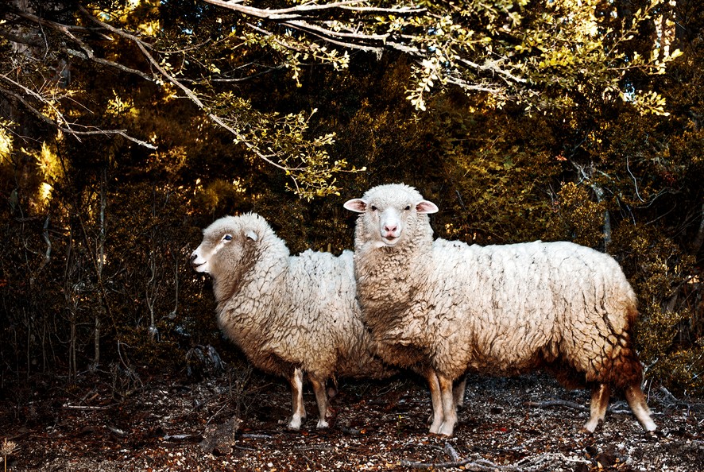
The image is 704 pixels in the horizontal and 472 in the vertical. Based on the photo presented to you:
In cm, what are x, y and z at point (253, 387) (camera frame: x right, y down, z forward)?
(-100, 153, 648)

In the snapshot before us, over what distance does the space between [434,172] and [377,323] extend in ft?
14.2

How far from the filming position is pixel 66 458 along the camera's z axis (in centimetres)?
473

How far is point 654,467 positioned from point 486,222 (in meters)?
4.38

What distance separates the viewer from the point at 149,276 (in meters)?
7.12

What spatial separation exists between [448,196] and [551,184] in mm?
1384

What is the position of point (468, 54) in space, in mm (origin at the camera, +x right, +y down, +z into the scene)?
(981, -1530, 5402)

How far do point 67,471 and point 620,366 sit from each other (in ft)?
13.6

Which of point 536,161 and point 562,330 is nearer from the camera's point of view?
point 562,330

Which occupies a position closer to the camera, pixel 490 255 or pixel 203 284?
pixel 490 255

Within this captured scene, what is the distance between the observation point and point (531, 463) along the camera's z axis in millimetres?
4586

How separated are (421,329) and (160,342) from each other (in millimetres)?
2862

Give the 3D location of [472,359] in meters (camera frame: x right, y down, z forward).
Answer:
(1.00, 1.03, 5.34)

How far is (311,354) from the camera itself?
18.6 feet

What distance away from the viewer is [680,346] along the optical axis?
7074 mm

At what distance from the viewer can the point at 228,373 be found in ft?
20.4

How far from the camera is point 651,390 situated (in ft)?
21.3

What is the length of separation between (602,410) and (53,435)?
450cm

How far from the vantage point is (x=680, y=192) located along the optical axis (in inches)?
324

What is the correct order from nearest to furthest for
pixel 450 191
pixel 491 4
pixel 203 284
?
pixel 491 4, pixel 203 284, pixel 450 191

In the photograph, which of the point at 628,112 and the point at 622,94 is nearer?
the point at 622,94

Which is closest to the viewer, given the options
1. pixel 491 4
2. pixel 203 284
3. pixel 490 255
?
pixel 491 4

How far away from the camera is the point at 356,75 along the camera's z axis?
844cm
